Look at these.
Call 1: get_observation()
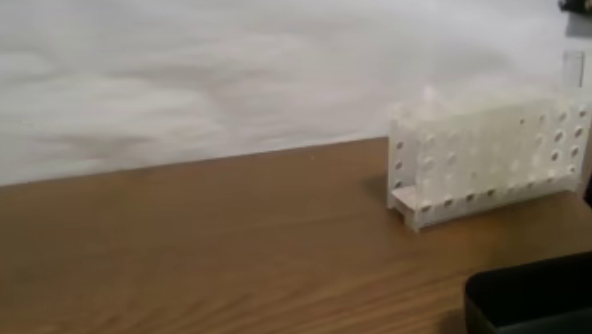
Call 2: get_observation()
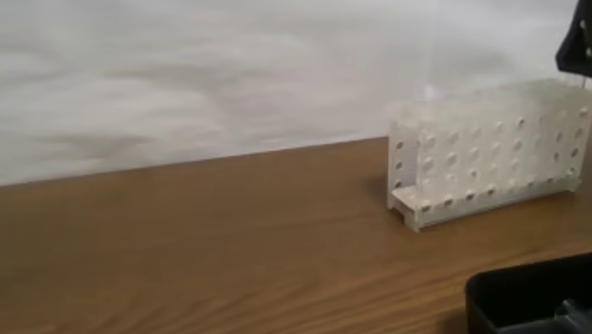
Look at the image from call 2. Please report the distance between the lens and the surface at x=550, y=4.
about 64.3 cm
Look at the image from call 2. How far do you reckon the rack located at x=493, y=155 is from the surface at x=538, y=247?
about 8.8 cm
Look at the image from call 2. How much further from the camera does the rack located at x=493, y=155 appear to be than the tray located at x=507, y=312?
about 13.0 cm
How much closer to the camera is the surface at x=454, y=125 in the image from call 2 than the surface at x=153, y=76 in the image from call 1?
12.8 cm
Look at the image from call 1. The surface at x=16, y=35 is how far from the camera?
about 55.1 cm
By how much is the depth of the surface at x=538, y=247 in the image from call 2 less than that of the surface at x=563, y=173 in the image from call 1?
6.7 cm
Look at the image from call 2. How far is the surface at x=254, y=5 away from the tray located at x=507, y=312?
about 38.9 cm
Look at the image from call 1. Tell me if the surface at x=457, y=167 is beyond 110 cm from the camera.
no
